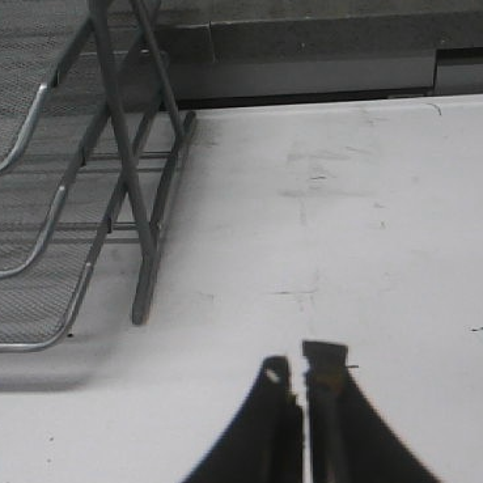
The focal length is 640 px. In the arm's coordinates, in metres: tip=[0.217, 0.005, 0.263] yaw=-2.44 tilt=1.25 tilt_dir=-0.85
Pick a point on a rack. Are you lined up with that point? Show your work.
Rack: at (9, 156)
Going straight down, the gripper lands: below the image
Gap right in the image ≈ -0.161 m
Gap up in the image ≈ 0.224 m
Image right, in the arm's axes = (cos(yaw), sin(yaw)) = (cos(-2.44), sin(-2.44)) = (-0.764, -0.645)
Image up, in the arm's axes = (-sin(yaw), cos(yaw)) = (0.645, -0.764)
Move = gap right · image right + gap up · image up = -0.161 · (-0.764, -0.645) + 0.224 · (0.645, -0.764) = (0.267, -0.067) m
New position = tip + move = (0.217, 0.005) + (0.267, -0.067) = (0.484, -0.062) m
Distance to move = √(0.267² + (-0.067)²) = 0.275 m
Lined up (within 0.02 m)? 0.275 ≥ 0.02, so no
